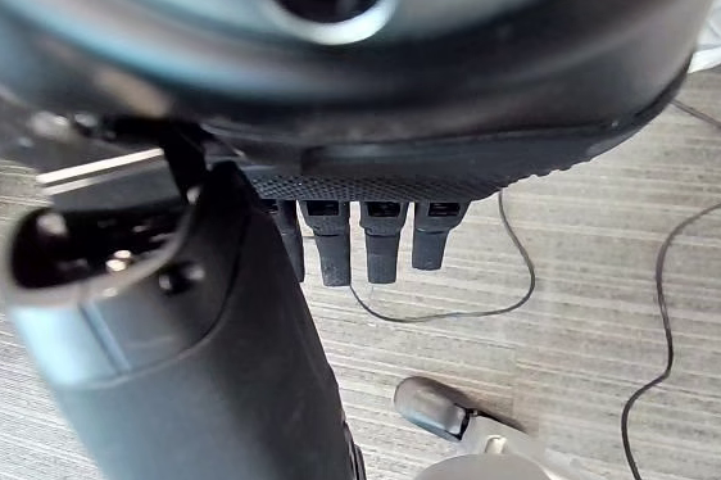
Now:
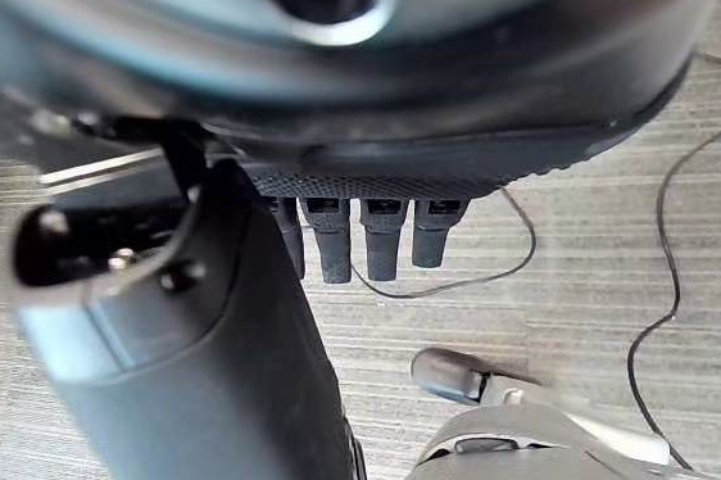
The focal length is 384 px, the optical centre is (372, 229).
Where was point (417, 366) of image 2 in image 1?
[401, 393]
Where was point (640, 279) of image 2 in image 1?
[634, 334]
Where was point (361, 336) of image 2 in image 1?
[348, 355]
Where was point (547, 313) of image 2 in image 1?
[537, 356]
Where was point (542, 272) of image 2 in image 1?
[537, 314]
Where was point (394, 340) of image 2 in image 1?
[381, 363]
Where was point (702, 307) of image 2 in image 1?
[691, 370]
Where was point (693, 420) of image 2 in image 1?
out of view
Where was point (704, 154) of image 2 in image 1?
[709, 219]
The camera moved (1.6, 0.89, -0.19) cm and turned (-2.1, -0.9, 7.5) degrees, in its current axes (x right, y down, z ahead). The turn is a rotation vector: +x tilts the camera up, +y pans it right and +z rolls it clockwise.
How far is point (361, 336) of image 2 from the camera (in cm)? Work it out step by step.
In image 1: (348, 355)
Lens distortion: small
With the camera's turn undone = (348, 355) rotated by (2.1, 0.9, -7.5) degrees = (370, 341)
Shift in x = 370 − 361 = 9 px, too small to triangulate
Estimated depth ≈ 68.3 cm
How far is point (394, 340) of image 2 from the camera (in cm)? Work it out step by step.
In image 1: (381, 363)
Lens distortion: small
With the camera's turn undone = (381, 363) rotated by (2.1, 0.9, -7.5) degrees = (403, 345)
Shift in x = 403 − 394 = 9 px, too small to triangulate
Estimated depth ≈ 66.8 cm
